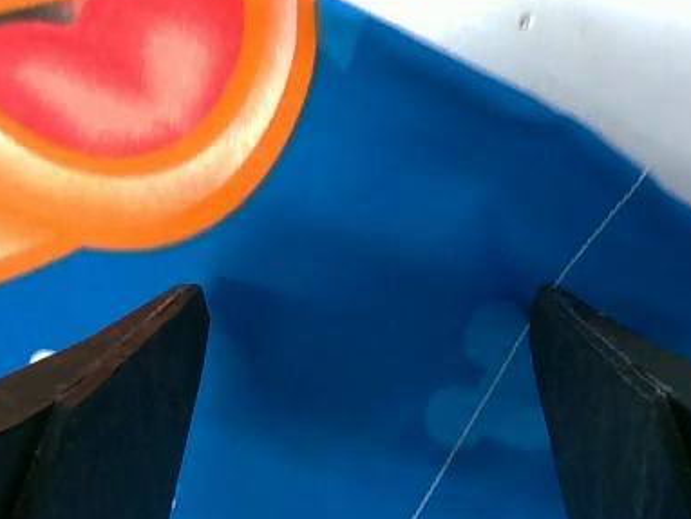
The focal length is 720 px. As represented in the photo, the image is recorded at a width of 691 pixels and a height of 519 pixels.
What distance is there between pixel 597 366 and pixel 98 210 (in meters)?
0.110

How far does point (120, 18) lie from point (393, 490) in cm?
12.0

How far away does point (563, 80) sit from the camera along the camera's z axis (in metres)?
0.138

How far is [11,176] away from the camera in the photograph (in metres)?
0.160

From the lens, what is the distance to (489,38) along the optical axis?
0.451 ft

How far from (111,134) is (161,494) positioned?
76mm

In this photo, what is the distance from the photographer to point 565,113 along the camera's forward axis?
0.456 feet

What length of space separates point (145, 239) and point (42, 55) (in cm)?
4.6

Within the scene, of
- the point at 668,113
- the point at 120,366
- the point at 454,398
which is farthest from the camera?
the point at 454,398

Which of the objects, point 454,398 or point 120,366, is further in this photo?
point 454,398

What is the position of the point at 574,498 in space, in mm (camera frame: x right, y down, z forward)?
(38, 39, 120)

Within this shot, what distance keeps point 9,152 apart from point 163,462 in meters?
0.081

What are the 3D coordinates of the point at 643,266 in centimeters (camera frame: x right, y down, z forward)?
(6.1, 0.1, 14.5)

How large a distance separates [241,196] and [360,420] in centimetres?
5.6

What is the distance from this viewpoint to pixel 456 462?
162mm

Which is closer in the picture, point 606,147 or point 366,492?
point 606,147

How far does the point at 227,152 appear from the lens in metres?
0.151

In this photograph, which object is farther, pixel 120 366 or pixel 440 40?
pixel 440 40

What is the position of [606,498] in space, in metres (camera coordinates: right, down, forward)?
(0.037, 0.034, 0.102)

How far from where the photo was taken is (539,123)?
140 millimetres

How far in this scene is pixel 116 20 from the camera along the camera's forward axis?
0.148 m

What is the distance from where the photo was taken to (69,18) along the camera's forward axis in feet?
0.489

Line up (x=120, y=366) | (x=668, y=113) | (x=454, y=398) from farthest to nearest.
(x=454, y=398) → (x=668, y=113) → (x=120, y=366)
